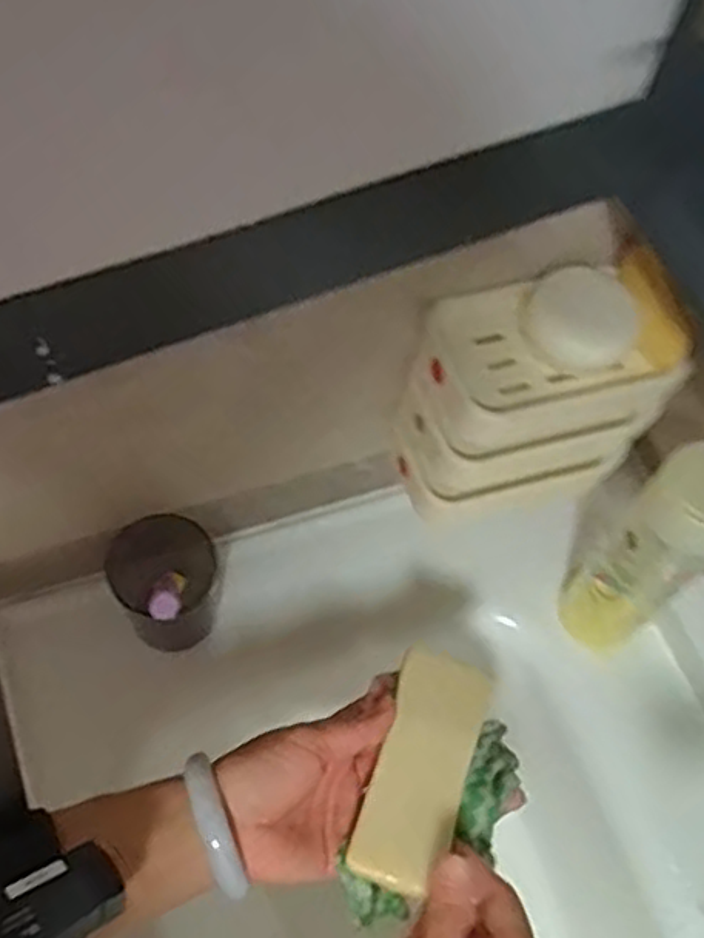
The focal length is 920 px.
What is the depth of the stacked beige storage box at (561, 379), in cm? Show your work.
Endpoints: (395, 432), (691, 345)
Physical size ≈ 19.0 cm
Size in pixels = √((691 − 395)² + (432 − 345)²) = 309 px
Distance = focal length × physical size / size in pixels = 920 × 19.0 / 309 = 56.6 cm
